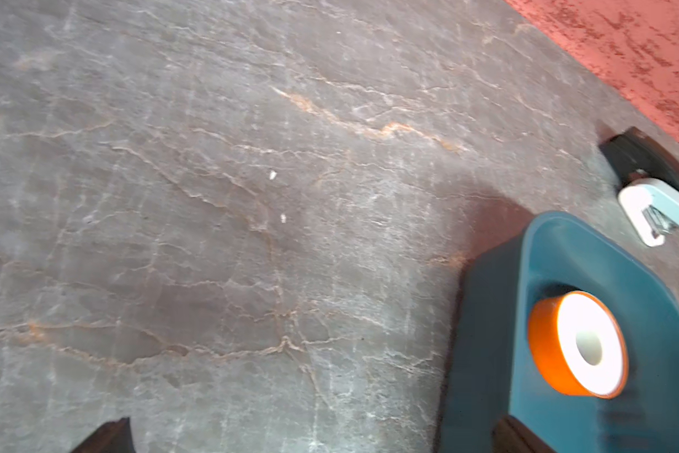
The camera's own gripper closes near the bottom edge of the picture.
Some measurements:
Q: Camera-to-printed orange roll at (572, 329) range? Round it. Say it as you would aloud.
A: twenty-seven centimetres
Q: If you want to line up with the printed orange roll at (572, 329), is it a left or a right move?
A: right
